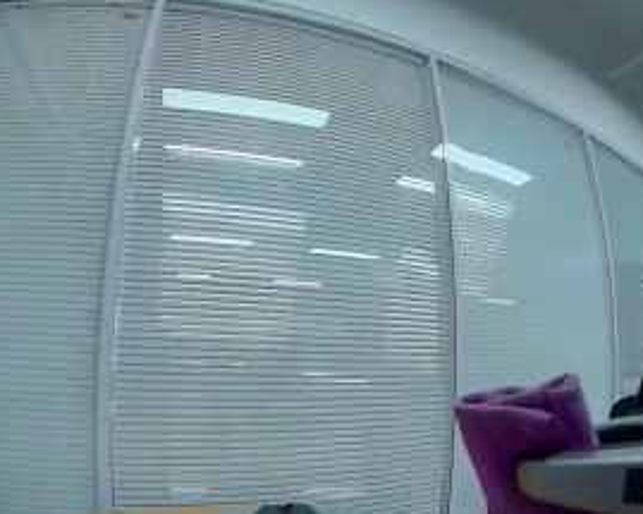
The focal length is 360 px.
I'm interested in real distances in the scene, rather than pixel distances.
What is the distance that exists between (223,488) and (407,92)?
161.7 cm

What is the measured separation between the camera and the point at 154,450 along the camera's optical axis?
82.1 cm

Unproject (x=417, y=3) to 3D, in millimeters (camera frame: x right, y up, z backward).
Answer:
(491, 1304, -1706)

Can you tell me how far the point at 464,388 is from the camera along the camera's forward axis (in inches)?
47.33

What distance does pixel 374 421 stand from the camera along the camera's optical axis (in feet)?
3.478

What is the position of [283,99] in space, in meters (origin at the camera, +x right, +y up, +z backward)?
(-0.129, 0.564, -1.266)

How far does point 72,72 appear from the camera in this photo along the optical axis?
40.90 inches

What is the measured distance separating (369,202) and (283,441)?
836 mm

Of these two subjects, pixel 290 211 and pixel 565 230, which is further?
pixel 565 230

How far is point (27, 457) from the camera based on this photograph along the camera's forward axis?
2.303ft

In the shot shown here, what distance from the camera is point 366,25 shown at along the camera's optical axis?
1.514 meters

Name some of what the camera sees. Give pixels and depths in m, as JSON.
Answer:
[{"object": "cloth", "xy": [510, 431], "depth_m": 0.172}]

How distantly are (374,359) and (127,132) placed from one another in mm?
1058

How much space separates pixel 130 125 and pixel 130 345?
26.93 inches

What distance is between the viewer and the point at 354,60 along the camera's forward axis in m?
1.442

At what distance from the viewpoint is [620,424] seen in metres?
0.177

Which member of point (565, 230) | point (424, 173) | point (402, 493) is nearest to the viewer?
point (402, 493)

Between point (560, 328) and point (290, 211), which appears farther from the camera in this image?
point (560, 328)
